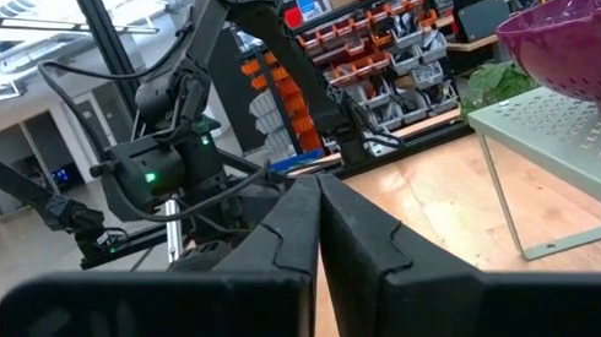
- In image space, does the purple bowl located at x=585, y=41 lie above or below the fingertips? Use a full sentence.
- In the image, the purple bowl located at x=585, y=41 is above the fingertips.
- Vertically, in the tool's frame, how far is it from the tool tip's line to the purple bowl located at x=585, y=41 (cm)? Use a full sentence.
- In the wrist camera image, the vertical offset of the purple bowl from the gripper's pointing line is 2.5 cm up.
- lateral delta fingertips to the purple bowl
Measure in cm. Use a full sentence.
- I need to move sideways to line up with the purple bowl, and the move is 14.8 cm right.
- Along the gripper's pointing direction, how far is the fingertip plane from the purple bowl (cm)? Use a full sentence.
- Ignoring sideways offset, the purple bowl is ahead of the fingertips along the tool axis by 10.8 cm.
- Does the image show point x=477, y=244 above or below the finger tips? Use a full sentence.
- Point x=477, y=244 appears below the finger tips in the image.
